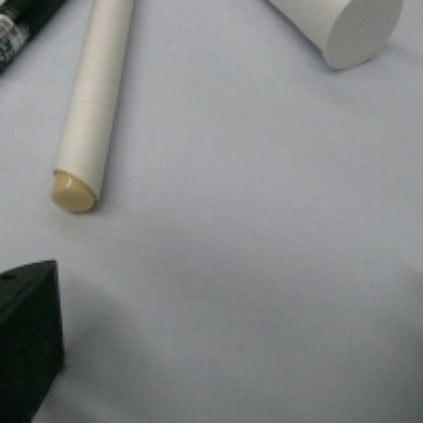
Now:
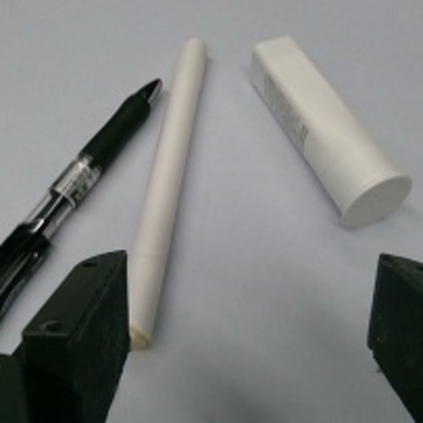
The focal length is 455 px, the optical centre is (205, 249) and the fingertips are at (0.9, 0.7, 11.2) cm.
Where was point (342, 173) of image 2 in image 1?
[316, 2]
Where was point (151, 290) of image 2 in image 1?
[98, 138]
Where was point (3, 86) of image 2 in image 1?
out of view
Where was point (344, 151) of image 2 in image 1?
out of view
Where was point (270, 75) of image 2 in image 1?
out of view
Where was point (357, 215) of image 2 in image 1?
[340, 49]
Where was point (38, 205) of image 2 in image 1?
out of view
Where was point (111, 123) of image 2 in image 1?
out of view
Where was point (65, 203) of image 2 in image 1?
out of view
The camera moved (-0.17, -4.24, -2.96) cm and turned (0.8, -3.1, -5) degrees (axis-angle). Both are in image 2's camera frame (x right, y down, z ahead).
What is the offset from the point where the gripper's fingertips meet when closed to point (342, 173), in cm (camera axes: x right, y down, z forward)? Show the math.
Match in image 1: (316, 2)
Lens distortion: small
Without the rotation = (316, 2) rotated by (-0.8, 3.1, 5) degrees = (363, 18)
Disparity in y = 18 - 173 = -155 px
Pixels from centre = 18 - 249 = -231 px
Depth = (focal length × move down - pixels from centre × move ahead) / disparity = (455 × (-4.24) - (-231) × (-2.96)) / (-155) = (-1929.2 - 683.76) / (-155) = -2612.96 / (-155) = 16.9 cm
Right of the camera = (x - centre x) × depth / focal length = (342 - 205) × 16.9 / 455 = 5.1 cm
Down from the camera = (y - centre y) × depth / focal length = (173 - 249) × 16.9 / 455 = -2.8 cm
Offset = (right, down, depth) - fingertips = (5.1, -2.8, 16.9) - (0.9, 0.7, 11.2) = (4.2, -3.5, 5.7) cm
Between the fingers? no
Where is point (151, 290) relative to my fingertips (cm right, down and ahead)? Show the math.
Match in image 1: (98, 138)
Lens distortion: small
Without the rotation = (98, 138) rotated by (-0.8, 3.1, 5) degrees = (134, 138)
Disparity in y = 138 - 290 = -152 px
Pixels from centre = 138 - 249 = -111 px
Depth = (focal length × move down - pixels from centre × move ahead) / disparity = (455 × (-4.24) - (-111) × (-2.96)) / (-152) = (-1929.2 - 328.56) / (-152) = -2257.76 / (-152) = 14.9 cm
Right of the camera = (x - centre x) × depth / focal length = (151 - 205) × 14.9 / 455 = -1.8 cm
Down from the camera = (y - centre y) × depth / focal length = (290 - 249) × 14.9 / 455 = 1.3 cm
Offset = (right, down, depth) - fingertips = (-1.8, 1.3, 14.9) - (0.9, 0.7, 11.2) = (-2.7, 0.6, 3.7) cm
Between the fingers? no
